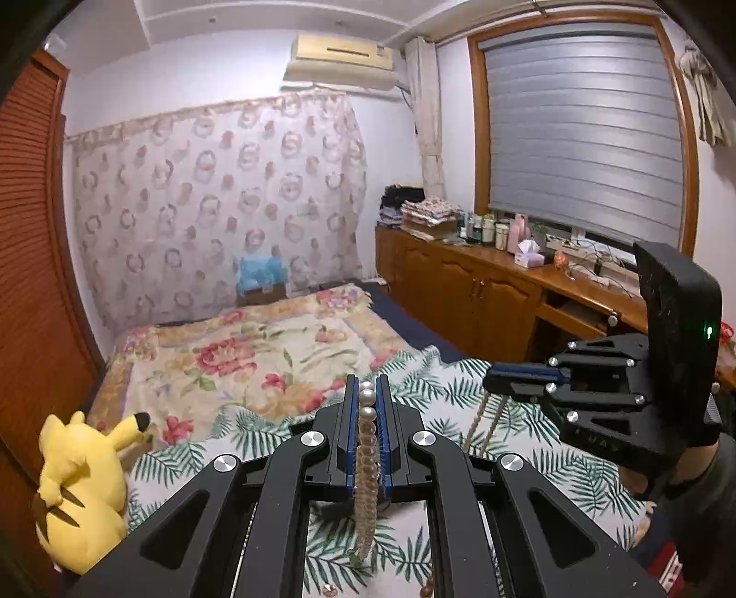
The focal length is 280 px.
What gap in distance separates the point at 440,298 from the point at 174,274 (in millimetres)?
1873

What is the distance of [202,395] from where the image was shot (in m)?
0.822

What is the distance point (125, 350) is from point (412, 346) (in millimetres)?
1320

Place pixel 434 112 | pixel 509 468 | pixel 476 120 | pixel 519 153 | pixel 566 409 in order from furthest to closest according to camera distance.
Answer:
1. pixel 434 112
2. pixel 476 120
3. pixel 519 153
4. pixel 566 409
5. pixel 509 468

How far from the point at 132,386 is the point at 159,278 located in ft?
3.870

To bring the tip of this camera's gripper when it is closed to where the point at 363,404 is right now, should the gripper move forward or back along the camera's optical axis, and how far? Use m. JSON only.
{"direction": "back", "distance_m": 0.028}

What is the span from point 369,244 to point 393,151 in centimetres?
84.0

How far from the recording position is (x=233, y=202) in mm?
1727

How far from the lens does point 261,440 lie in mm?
373

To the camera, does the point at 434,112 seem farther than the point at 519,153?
Yes

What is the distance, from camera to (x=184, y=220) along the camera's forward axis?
158.2 cm

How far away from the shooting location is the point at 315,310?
4.630 feet

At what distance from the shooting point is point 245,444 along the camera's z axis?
0.363m

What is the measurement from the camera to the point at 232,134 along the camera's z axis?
1.514m

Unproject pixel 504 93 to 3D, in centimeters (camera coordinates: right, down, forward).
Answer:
(93.2, -149.8, 131.7)

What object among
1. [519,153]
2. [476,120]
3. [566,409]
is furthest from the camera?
[476,120]

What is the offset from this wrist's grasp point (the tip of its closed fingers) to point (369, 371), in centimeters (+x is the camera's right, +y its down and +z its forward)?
(0.5, 16.6, 83.9)

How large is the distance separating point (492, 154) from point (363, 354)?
1658mm

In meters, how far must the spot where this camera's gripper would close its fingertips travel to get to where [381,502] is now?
0.253

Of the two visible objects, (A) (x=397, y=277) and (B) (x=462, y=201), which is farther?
(A) (x=397, y=277)

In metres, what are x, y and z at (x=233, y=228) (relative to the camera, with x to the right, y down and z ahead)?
(-0.960, -0.604, 1.800)

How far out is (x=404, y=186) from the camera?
6.754 ft

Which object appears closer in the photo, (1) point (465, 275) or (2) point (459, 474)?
(2) point (459, 474)

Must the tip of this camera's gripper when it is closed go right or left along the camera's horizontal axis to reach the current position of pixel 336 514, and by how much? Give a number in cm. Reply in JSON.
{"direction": "left", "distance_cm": 3.5}

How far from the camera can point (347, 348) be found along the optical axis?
1.107 m

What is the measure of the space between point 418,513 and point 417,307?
184.8 centimetres

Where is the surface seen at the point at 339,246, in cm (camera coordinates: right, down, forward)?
(-22.3, -52.8, 220.1)
